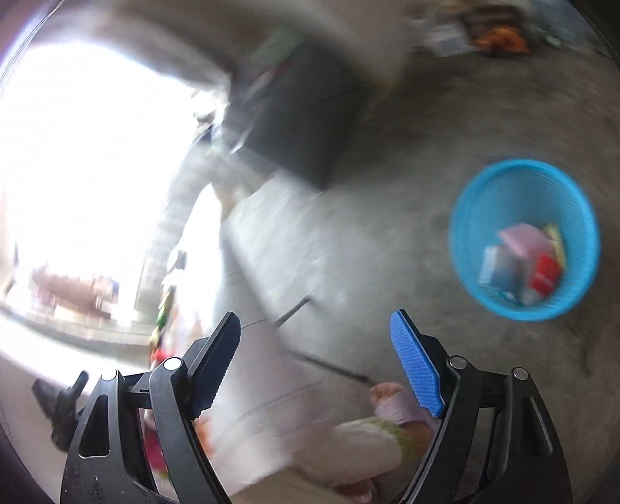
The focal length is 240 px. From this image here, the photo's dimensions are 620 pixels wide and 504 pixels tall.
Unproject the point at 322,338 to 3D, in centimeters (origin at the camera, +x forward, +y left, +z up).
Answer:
(77.5, -2.2, -27.5)

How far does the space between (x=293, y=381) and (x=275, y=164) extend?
2.668ft

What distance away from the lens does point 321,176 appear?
3.163 ft

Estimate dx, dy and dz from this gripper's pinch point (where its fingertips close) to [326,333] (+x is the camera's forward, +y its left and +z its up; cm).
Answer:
(63.9, -3.5, -22.0)

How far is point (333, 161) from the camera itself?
0.96 meters

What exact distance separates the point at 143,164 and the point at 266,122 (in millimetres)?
1624

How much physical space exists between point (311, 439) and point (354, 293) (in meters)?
0.59

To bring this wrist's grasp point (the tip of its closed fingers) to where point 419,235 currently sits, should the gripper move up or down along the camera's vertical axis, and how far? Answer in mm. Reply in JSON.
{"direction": "up", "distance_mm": 94}

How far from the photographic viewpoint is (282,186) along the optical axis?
1.31 m

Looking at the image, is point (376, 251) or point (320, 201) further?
point (320, 201)

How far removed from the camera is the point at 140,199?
1711mm

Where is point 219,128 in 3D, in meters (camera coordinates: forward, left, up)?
(0.796, 0.383, 0.506)

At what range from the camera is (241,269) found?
12.59 inches

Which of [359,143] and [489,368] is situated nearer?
[489,368]

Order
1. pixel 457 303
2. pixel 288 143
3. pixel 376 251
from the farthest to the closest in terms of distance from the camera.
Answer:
pixel 288 143
pixel 376 251
pixel 457 303

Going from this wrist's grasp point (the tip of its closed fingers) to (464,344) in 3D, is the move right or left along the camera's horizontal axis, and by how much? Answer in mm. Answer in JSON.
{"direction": "right", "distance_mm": 338}

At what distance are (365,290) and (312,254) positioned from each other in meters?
0.31

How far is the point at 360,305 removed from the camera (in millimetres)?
700

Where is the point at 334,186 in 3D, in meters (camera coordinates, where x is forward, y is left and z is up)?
(0.947, -0.077, 0.287)

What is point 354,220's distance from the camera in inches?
32.03

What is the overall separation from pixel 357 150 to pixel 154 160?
181.4cm

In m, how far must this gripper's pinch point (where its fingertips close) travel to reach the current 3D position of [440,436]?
0.09

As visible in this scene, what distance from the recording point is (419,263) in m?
0.59

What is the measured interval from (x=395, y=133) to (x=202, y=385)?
3.033ft

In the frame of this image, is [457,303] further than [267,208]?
No

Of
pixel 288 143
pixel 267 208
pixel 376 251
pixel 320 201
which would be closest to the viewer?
pixel 376 251

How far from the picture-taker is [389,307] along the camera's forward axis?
625 mm
